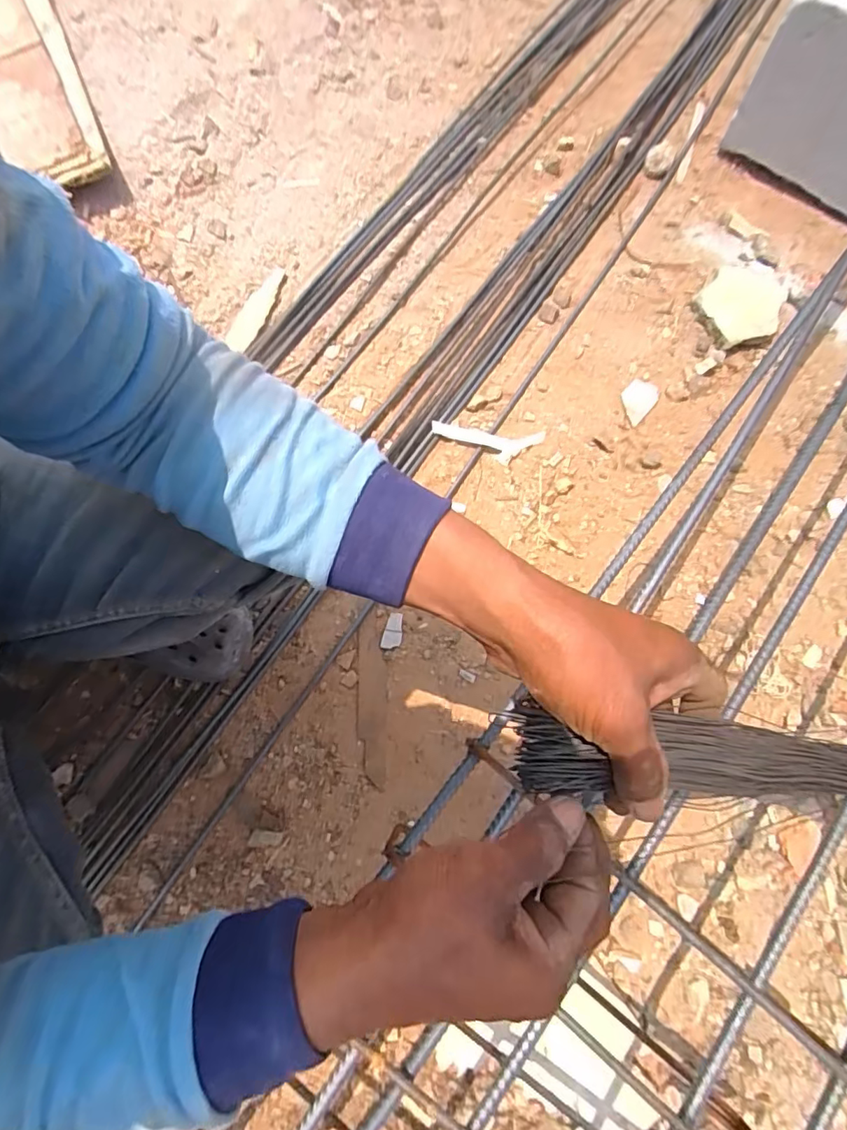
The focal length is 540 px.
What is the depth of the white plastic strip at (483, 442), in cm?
69.9
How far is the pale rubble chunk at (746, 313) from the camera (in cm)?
75.0
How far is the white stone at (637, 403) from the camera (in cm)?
71.7
